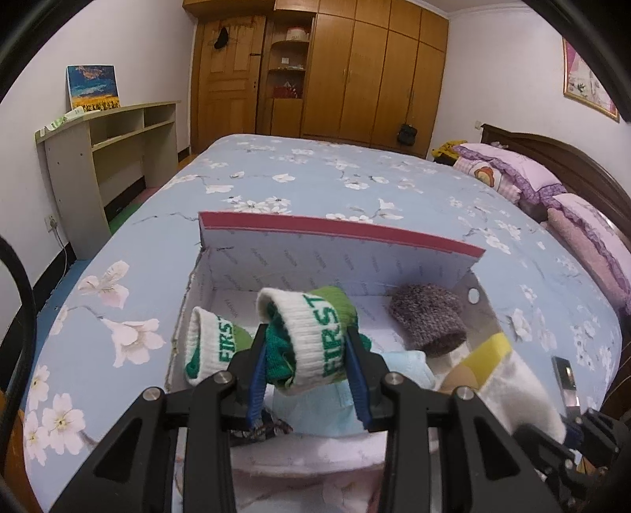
[request] Compute the depth of the point at (443,121) in camera coordinates. Measure in mm.
[reply] About 2155 millimetres.
[request] Please compute the straight-line distance between the point at (182,103) and the point at (435,209). Measure in mm.
[reply] Close to 3103 millimetres.
[request] is the point at (284,193) further away than 300 millimetres from cam
(yes/no)
[reply] Yes
[request] For this image, determine the depth of the point at (168,221). Measure in mm.
[reply] 343 millimetres or so.
[request] The point at (435,209) is how far from the camera (mm)?
[reply] 560 millimetres.
